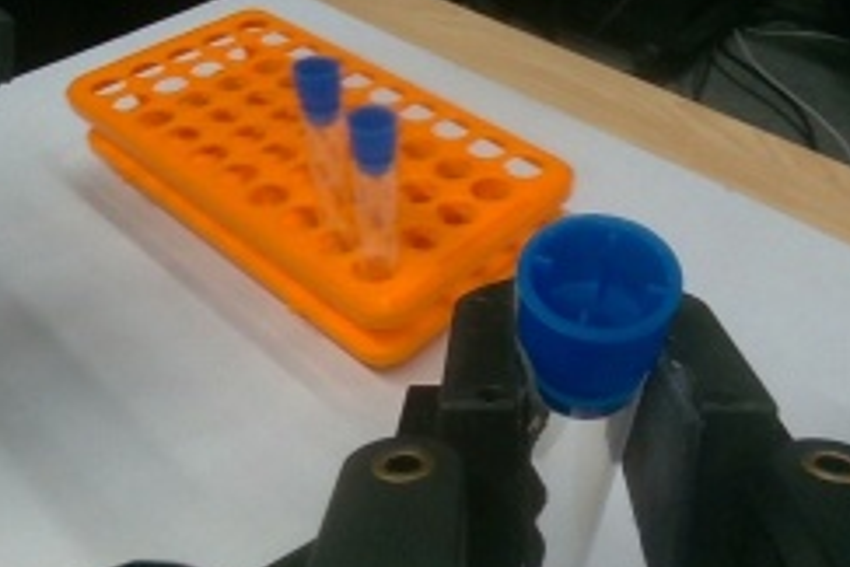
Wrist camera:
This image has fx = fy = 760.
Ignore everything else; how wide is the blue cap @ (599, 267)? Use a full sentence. The blue cap @ (599, 267) is approximately 0.016m in width.
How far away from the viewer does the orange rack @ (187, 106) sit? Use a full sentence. The orange rack @ (187, 106) has a depth from the camera of 0.381m.
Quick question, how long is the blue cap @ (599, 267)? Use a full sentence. The length of the blue cap @ (599, 267) is about 0.023m.
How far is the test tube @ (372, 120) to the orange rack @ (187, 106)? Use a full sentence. The actual distance between the test tube @ (372, 120) and the orange rack @ (187, 106) is close to 0.185m.
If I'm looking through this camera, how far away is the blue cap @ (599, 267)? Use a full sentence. The distance from the camera to the blue cap @ (599, 267) is 0.091m.
